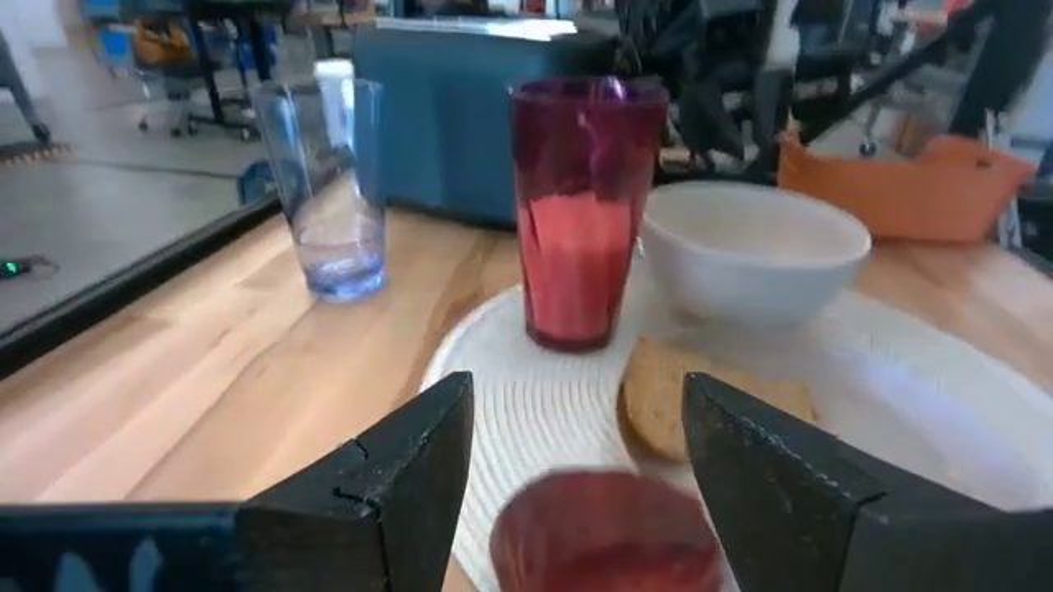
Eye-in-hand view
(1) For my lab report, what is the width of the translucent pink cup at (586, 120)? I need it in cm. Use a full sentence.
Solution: The span of the translucent pink cup at (586, 120) from edge to edge is 7.0cm.
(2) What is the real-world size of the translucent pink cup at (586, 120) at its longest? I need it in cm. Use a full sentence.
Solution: In the real world, the longest dimension of the translucent pink cup at (586, 120) is about 17.0cm.
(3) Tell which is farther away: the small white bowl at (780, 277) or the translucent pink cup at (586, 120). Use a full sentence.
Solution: Of the small white bowl at (780, 277) and the translucent pink cup at (586, 120), the more remote from the camera is the small white bowl.
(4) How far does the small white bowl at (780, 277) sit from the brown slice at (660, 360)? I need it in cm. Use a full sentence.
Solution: The distance of the brown slice at (660, 360) from the small white bowl at (780, 277) is about 9.6cm.
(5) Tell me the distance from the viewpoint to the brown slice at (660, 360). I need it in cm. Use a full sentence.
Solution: The z-distance from the camera to the brown slice at (660, 360) is 30.0cm.
